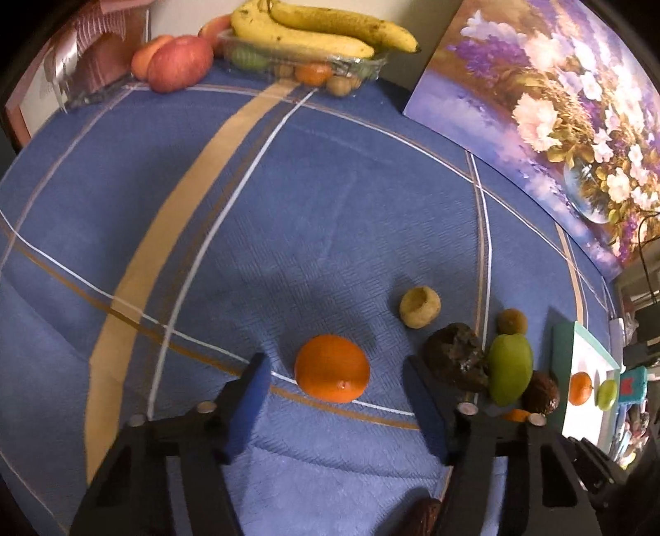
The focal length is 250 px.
Input: Set the gripper width for the orange seen at (331, 369): how wide is it?
A. 7.0 cm
B. 3.4 cm
Output: B.
Input: Tell me the distance between the camera and the green fruit seen at (510, 358).
A. 23.3 cm
B. 13.2 cm
C. 41.4 cm
Output: B.
